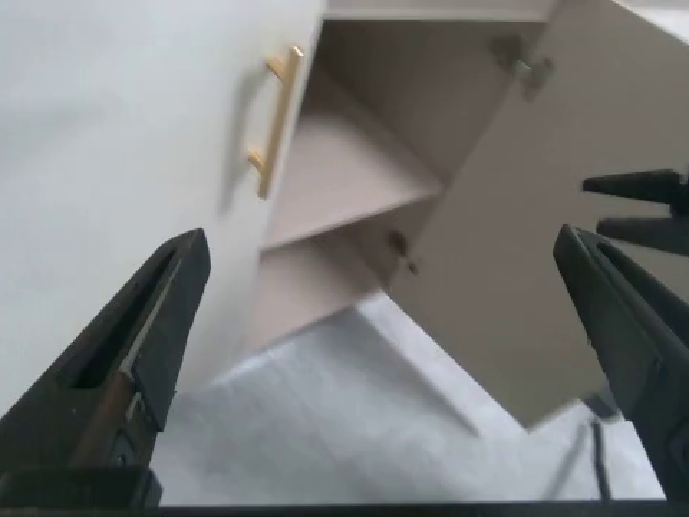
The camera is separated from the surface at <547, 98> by 0.630 metres.
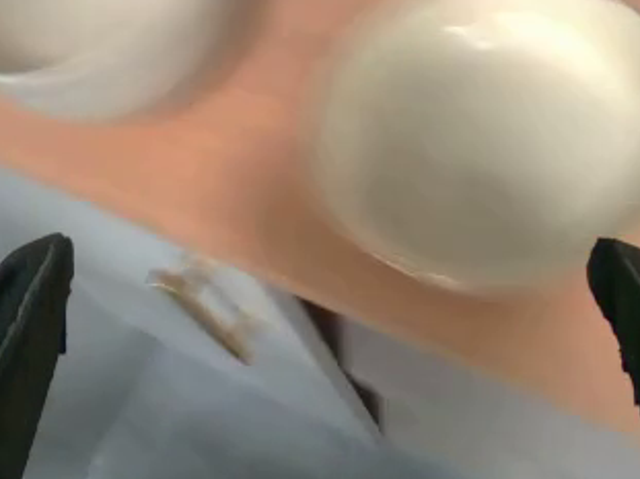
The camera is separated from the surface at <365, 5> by 0.326 metres.
